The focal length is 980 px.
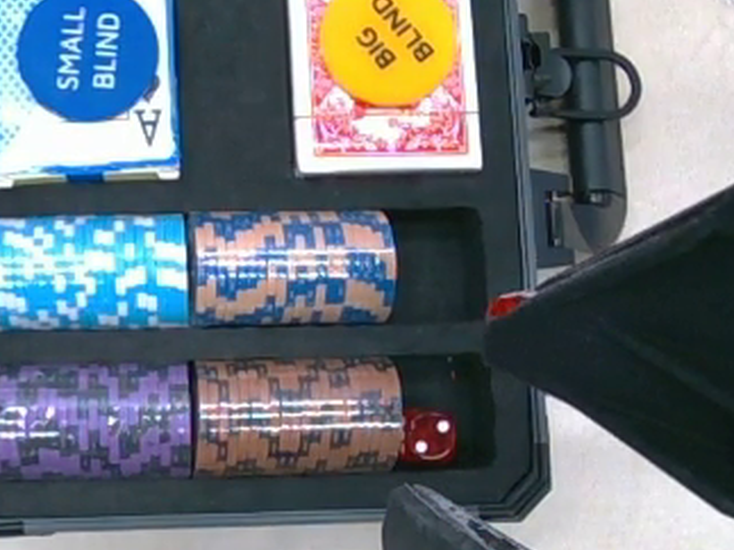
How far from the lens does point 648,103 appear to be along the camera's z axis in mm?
450

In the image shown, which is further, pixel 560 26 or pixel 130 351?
pixel 560 26

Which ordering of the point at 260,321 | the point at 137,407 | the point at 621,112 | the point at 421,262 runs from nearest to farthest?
the point at 137,407 → the point at 260,321 → the point at 421,262 → the point at 621,112

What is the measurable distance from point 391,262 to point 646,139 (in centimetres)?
16.1

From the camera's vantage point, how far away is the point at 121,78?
33.1 centimetres

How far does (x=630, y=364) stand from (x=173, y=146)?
16.8 cm

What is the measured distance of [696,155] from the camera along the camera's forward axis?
45.1 cm

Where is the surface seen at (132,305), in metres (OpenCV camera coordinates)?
(-0.078, 0.010, 0.319)

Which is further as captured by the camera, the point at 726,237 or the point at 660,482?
the point at 660,482

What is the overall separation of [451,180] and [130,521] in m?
0.17

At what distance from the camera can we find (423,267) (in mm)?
367

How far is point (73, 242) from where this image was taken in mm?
315

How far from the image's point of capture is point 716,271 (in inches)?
8.67

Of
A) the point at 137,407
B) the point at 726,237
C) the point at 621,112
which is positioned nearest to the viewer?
the point at 726,237

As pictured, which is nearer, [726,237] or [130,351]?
[726,237]

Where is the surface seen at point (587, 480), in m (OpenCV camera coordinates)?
(0.086, 0.083, 0.416)

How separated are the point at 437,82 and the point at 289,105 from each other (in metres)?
0.05

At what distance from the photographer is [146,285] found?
1.042 feet

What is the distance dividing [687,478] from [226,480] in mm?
152

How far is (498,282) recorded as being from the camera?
0.36 m

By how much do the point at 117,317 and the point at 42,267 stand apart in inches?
1.19

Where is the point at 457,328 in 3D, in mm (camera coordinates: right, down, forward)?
(30, 19, 358)

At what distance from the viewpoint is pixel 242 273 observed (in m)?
0.33
